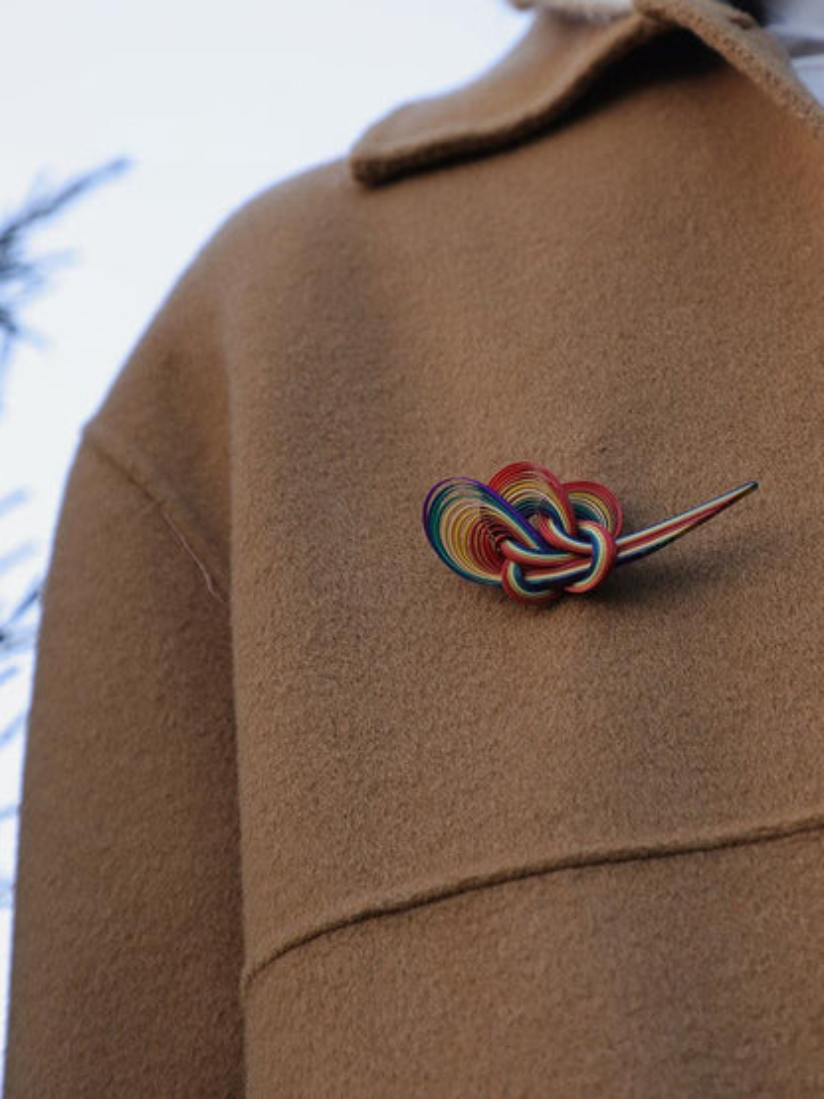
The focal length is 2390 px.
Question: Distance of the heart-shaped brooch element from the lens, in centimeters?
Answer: 69.9 centimeters

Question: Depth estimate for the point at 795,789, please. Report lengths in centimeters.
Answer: 66.2 centimeters

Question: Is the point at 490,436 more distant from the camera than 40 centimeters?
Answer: yes

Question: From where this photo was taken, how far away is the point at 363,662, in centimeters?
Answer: 71.8 centimeters

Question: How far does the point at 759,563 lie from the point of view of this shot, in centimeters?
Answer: 70.0 centimeters

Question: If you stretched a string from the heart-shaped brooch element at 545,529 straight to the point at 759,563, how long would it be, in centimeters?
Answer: 6.4 centimeters

